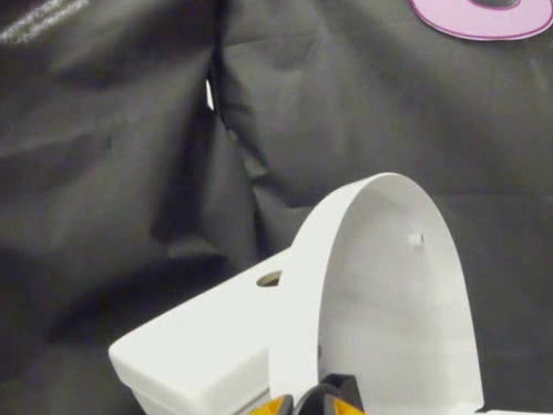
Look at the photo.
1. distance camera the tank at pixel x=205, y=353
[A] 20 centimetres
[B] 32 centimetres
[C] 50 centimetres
A
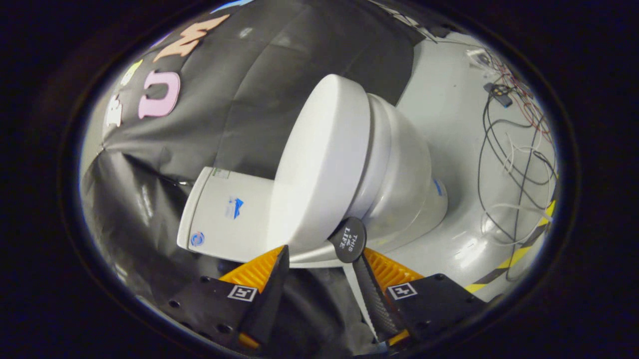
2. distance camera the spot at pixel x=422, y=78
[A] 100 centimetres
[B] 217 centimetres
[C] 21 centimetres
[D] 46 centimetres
D
